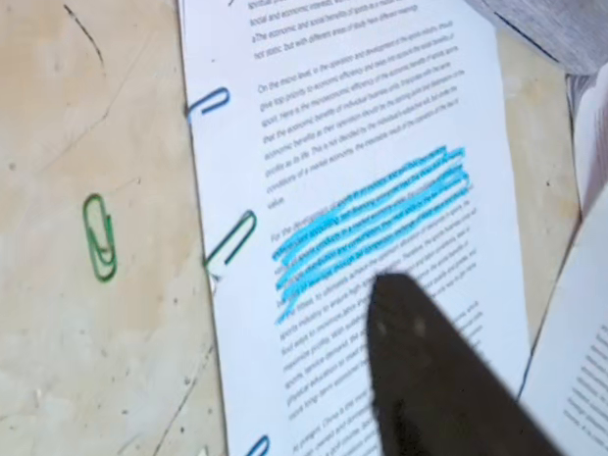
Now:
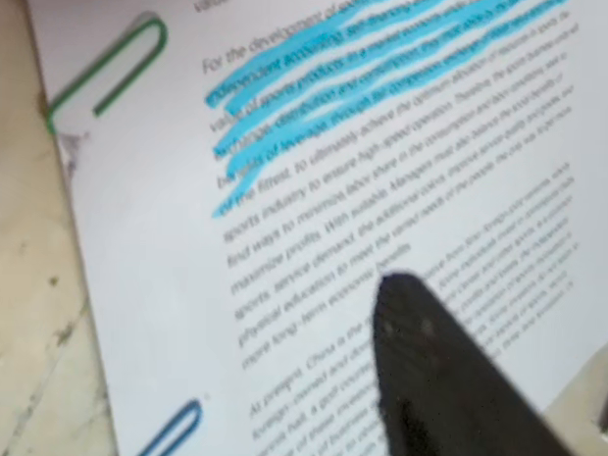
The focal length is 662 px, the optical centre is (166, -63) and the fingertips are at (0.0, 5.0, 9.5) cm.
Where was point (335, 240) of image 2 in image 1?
[337, 344]
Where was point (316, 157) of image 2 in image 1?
[326, 291]
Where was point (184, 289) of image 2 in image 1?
[260, 368]
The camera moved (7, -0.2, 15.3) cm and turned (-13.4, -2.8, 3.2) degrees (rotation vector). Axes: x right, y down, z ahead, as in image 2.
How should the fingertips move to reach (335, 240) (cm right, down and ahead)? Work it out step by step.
In image 1: (337, 344)
Lens distortion: small, but non-square pixels can throw off triangulation
Depth ≈ 16.7 cm
Right of the camera ≈ 4.3 cm
Down from the camera ≈ 7.2 cm
Offset = (right, down, depth) - fingertips = (4.3, 7.2, 16.7) - (0.0, 5.0, 9.5) = (4.3, 2.2, 7.2) cm
Between the fingers? no
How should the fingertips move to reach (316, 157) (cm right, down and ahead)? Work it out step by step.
In image 1: (326, 291)
Lens distortion: small, but non-square pixels can throw off triangulation
Depth ≈ 16.0 cm
Right of the camera ≈ 3.6 cm
Down from the camera ≈ 5.0 cm
Offset = (right, down, depth) - fingertips = (3.6, 5.0, 16.0) - (0.0, 5.0, 9.5) = (3.6, 0.0, 6.5) cm
Between the fingers? no
